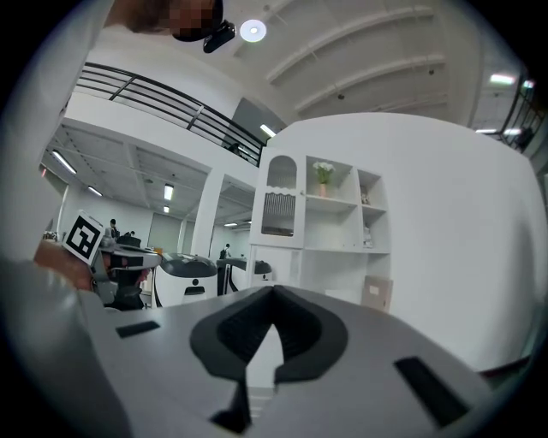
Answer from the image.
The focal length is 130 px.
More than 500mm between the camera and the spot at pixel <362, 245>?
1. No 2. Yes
2
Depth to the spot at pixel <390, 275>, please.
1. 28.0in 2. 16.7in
1
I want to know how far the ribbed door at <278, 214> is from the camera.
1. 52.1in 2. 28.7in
2
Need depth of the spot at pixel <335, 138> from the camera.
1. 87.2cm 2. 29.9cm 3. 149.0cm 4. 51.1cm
3
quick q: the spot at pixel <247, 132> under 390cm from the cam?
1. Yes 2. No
1
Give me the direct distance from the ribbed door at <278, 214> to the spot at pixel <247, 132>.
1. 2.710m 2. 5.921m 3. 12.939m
1
